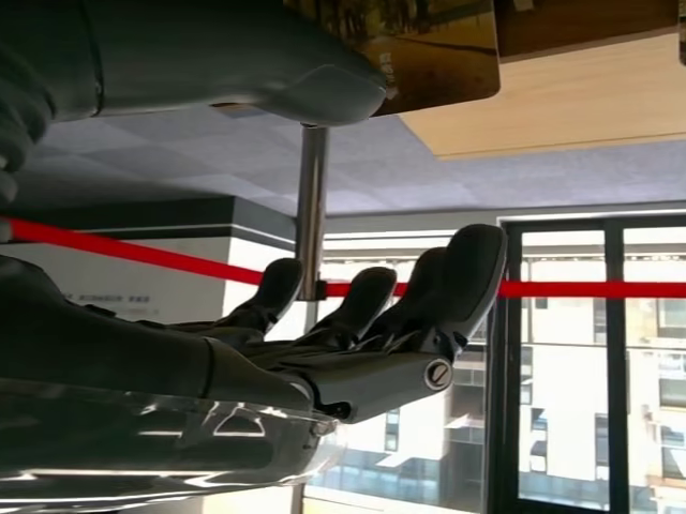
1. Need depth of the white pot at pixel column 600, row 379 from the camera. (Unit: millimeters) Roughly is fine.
white pot not visible
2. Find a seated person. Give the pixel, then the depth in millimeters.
not found
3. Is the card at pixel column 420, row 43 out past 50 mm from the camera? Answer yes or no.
yes
